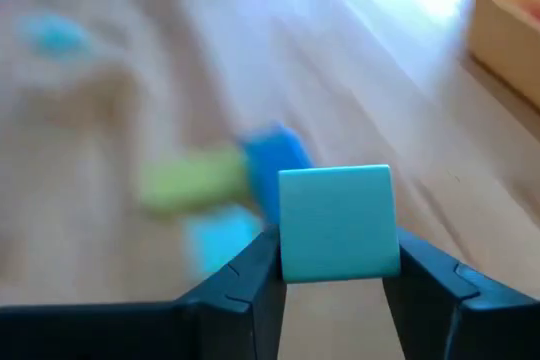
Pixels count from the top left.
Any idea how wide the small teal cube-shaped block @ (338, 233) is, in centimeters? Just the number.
2.9

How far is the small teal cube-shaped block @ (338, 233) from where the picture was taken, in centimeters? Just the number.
8.3

